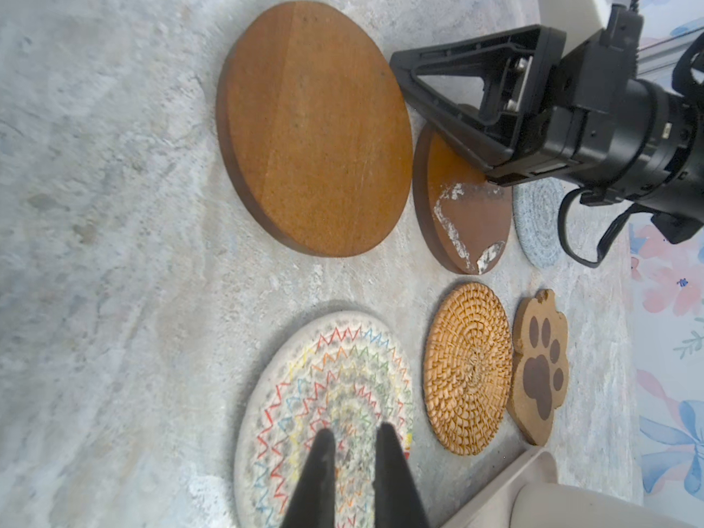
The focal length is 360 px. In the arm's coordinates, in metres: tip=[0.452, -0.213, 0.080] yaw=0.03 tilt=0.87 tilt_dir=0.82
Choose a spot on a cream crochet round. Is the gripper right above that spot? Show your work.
Cream crochet round: at (327, 388)
Where the gripper would land: (237, 392)
Offset right in the image ≈ 0.040 m
Offset up in the image ≈ -0.004 m
Image right, in the arm's axes = (cos(yaw), sin(yaw)) = (cos(0.03), sin(0.03)) = (1.000, 0.030)
Image up, in the arm's axes = (-sin(yaw), cos(yaw)) = (-0.030, 1.000)
Move = offset right × image right + offset up × image up = 0.040 × (1.000, 0.030) + (-0.004) × (-0.030, 1.000) = (0.040, -0.003) m
Target = tip + move = (0.452, -0.213) + (0.040, -0.003) = (0.492, -0.216) m
Length of the move = √(0.040² + (-0.003)²) = 0.040 m
Lined up (within 0.02 m)? 0.040 ≥ 0.02, so no
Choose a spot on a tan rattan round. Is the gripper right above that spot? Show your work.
Tan rattan round: at (468, 366)
Where the gripper would land: (237, 392)
Offset right in the image ≈ 0.163 m
Offset up in the image ≈ -0.014 m (as if seen from straight overhead; perspective puts the point's pixel above the landing spot)
Image right, in the arm's axes = (cos(yaw), sin(yaw)) = (cos(0.03), sin(0.03)) = (1.000, 0.030)
Image up, in the arm's axes = (-sin(yaw), cos(yaw)) = (-0.030, 1.000)
Move = offset right × image right + offset up × image up = 0.163 × (1.000, 0.030) + (-0.014) × (-0.030, 1.000) = (0.163, -0.009) m
Target = tip + move = (0.452, -0.213) + (0.163, -0.009) = (0.615, -0.222) m
Length of the move = √(0.163² + (-0.009)²) = 0.163 m
Lined up (within 0.02 m)? 0.163 ≥ 0.02, so no
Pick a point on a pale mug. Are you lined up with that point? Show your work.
Pale mug: at (597, 524)
Where the gripper would land: (237, 392)
Offset right in the image ≈ 0.232 m
Offset up in the image ≈ -0.111 m
Image right, in the arm's axes = (cos(yaw), sin(yaw)) = (cos(0.03), sin(0.03)) = (1.000, 0.030)
Image up, in the arm's axes = (-sin(yaw), cos(yaw)) = (-0.030, 1.000)
Move = offset right × image right + offset up × image up = 0.232 × (1.000, 0.030) + (-0.111) × (-0.030, 1.000) = (0.235, -0.104) m
Target = tip + move = (0.452, -0.213) + (0.235, -0.104) = (0.687, -0.317) m
Length of the move = √(0.235² + (-0.104)²) = 0.257 m
Lined up (within 0.02 m)? 0.257 ≥ 0.02, so no
